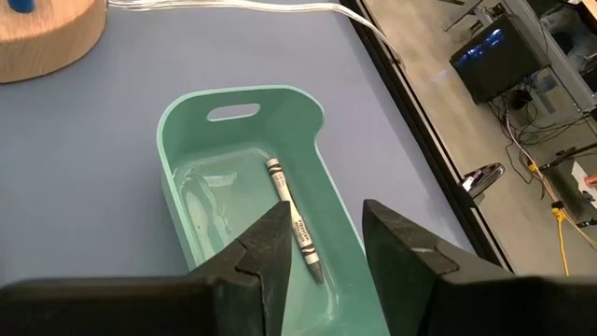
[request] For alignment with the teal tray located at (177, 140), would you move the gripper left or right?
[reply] Left
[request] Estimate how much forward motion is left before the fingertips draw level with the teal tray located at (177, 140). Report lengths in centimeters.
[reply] 6.6 cm
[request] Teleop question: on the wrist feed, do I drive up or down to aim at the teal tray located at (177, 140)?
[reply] Up
